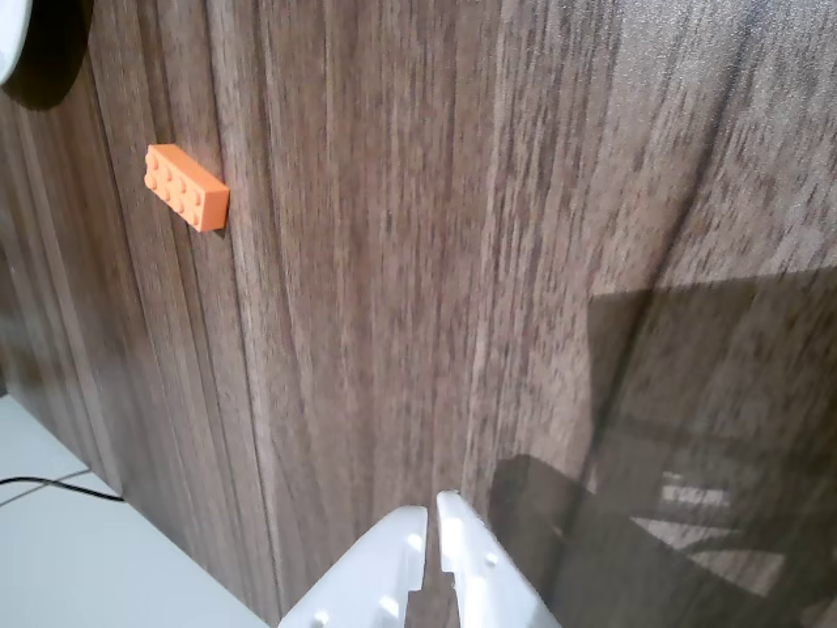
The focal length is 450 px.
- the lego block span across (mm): 18
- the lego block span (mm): 37
